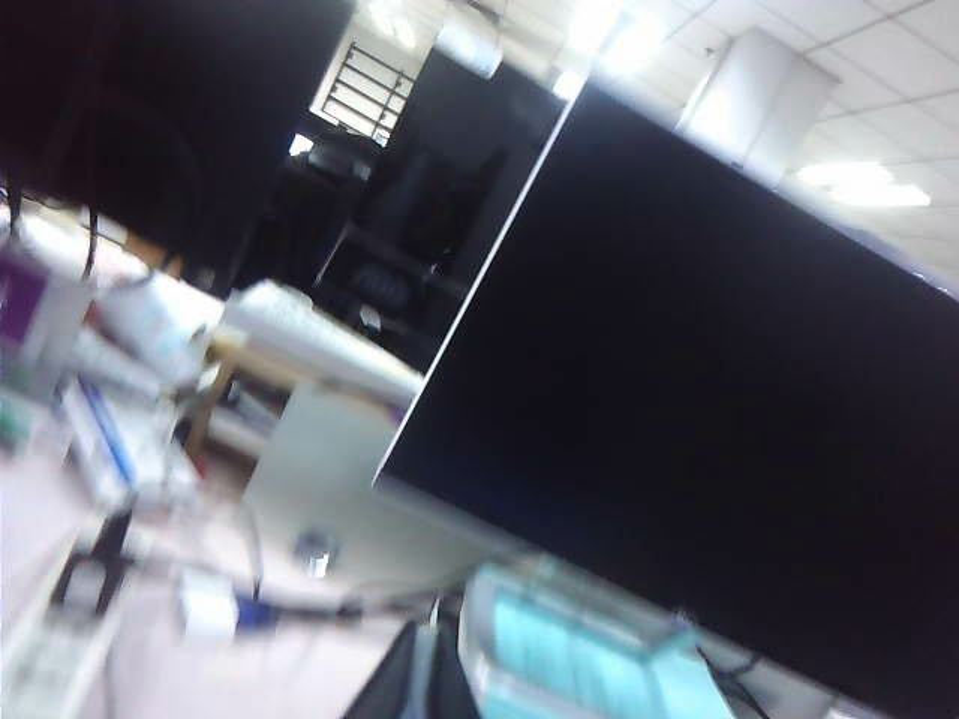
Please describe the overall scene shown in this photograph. The photograph is a tilted, somewhat blurry view of a cluttered indoor workspace, with large dark screens rising above a pale work surface. Cables, boxes and other assorted items are spread across the surface. Bright lights are visible on a white, panelled ceiling.
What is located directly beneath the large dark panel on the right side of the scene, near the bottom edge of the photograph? A turquoise and white container-like object is beneath the large dark panel.
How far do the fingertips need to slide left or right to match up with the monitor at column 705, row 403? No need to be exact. 16 cm to the right
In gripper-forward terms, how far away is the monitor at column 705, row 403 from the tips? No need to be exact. 35 cm
